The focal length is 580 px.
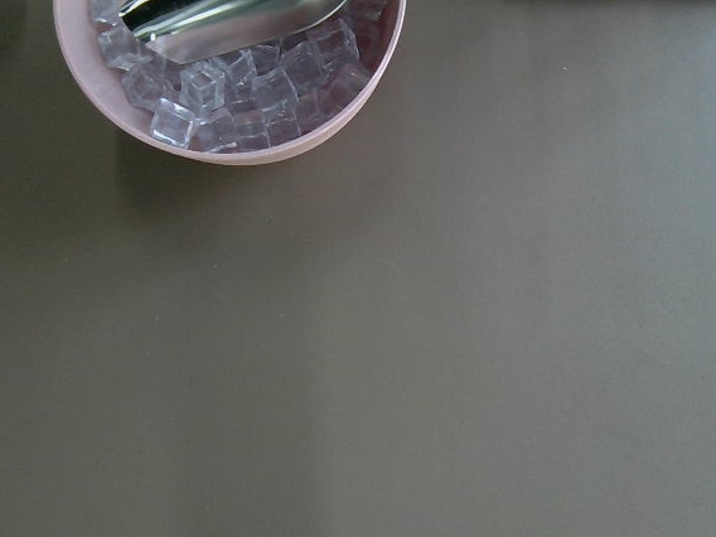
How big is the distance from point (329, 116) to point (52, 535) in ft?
1.085

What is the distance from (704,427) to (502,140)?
0.238 m

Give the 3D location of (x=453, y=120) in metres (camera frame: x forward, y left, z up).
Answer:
(0.412, -0.068, 0.105)

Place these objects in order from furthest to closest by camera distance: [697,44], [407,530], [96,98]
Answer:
[697,44] > [407,530] > [96,98]

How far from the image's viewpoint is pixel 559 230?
0.401 metres

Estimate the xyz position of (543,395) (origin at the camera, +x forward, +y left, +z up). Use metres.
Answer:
(0.389, -0.126, -0.086)

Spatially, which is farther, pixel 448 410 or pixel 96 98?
pixel 448 410

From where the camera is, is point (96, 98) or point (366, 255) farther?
point (366, 255)

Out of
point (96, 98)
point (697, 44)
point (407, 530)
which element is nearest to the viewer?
point (96, 98)

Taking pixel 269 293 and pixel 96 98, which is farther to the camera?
pixel 269 293

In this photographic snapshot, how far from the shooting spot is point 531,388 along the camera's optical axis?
0.390 m

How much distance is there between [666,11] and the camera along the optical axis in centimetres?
41.4

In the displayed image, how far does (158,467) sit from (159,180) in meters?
0.197

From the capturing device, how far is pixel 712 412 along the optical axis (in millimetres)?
383

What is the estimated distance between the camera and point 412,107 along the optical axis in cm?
41.4

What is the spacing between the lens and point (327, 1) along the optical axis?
33.0 cm

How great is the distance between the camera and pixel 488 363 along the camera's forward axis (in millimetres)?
393

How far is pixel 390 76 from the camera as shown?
418 millimetres

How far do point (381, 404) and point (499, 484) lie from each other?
0.095 metres

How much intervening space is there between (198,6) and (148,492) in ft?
1.012

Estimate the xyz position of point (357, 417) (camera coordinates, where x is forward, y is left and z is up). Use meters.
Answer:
(0.393, 0.000, -0.101)

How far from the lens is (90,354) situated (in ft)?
1.332

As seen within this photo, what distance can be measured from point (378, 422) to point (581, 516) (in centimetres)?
14.7
